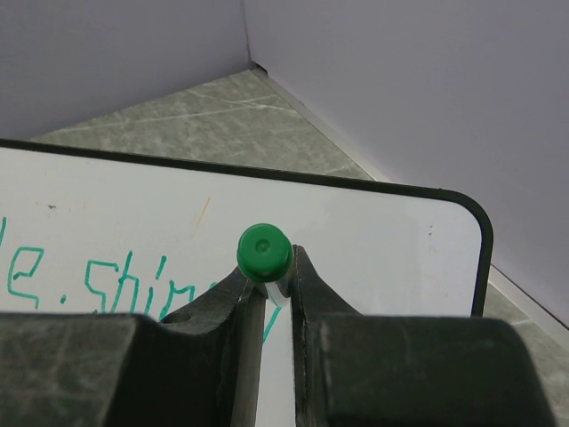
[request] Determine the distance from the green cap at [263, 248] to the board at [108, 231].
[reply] 0.17 m
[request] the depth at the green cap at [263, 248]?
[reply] 0.10 m
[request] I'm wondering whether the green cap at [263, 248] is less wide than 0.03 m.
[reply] yes
